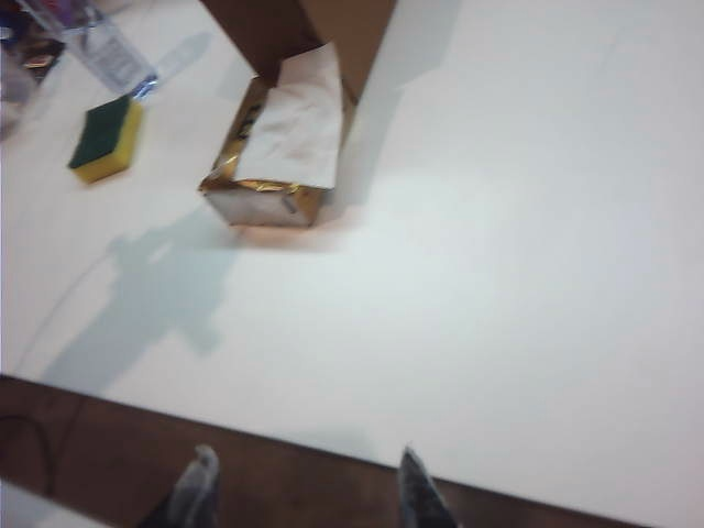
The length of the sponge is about 0.12 m.
